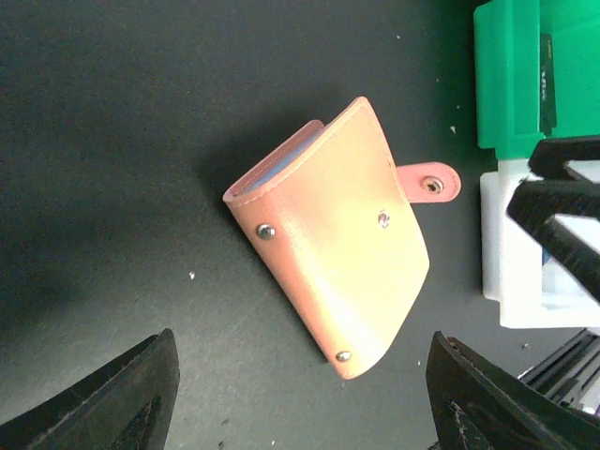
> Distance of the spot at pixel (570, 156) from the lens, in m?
0.168 m.
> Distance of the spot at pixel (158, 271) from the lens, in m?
0.128 m.
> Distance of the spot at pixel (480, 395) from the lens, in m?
0.067 m.
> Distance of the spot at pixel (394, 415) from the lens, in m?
0.224 m.
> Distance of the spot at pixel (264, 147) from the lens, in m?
0.155 m.
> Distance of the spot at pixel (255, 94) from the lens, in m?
0.151 m.
